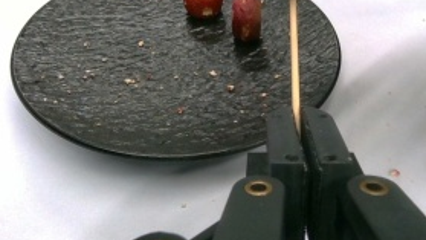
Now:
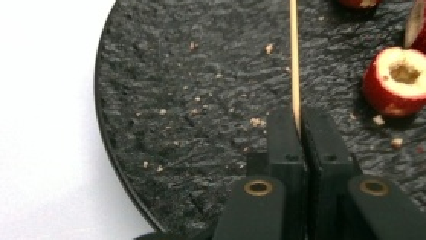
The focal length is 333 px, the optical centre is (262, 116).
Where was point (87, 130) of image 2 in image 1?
[9, 104]
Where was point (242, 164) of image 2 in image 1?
[117, 101]
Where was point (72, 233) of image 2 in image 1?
out of view
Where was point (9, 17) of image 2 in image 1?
out of view
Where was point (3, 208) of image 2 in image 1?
out of view
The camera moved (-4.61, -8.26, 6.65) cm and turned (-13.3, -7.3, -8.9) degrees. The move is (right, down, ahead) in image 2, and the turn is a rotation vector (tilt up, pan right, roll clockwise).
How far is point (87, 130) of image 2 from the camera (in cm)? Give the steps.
Match in image 1: (9, 104)
Lens distortion: small
Corrected for the turn = (9, 104) rotated by (13.3, 7.3, 8.9) degrees = (71, -6)
Shift in y = -6 - 130 = -136 px
Pixels from centre = -6 - 116 = -122 px
Depth = (focal length * move down - pixels from centre * move ahead) / shift = (333 * (-8.26) - (-122) * 6.65) / (-136) = (-2750.58 - (-811.3)) / (-136) = -1939.28 / (-136) = 14.3 cm
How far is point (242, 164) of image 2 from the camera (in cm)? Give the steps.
Match in image 1: (117, 101)
Lens distortion: small
Corrected for the turn = (117, 101) rotated by (13.3, 7.3, 8.9) degrees = (170, 5)
Shift in y = 5 - 164 = -159 px
Pixels from centre = 5 - 116 = -111 px
Depth = (focal length * move down - pixels from centre * move ahead) / shift = (333 * (-8.26) - (-111) * 6.65) / (-159) = (-2750.58 - (-738.15)) / (-159) = -2012.43 / (-159) = 12.7 cm
